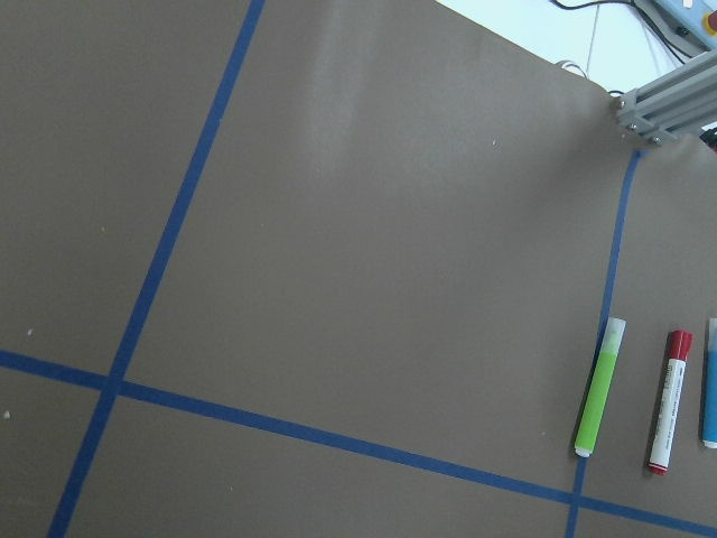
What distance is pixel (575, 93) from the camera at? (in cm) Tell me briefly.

Looks like 51.1cm.

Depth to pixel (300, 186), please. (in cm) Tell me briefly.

Looks like 40.7cm.

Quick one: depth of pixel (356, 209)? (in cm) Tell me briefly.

Maybe 42.1cm.

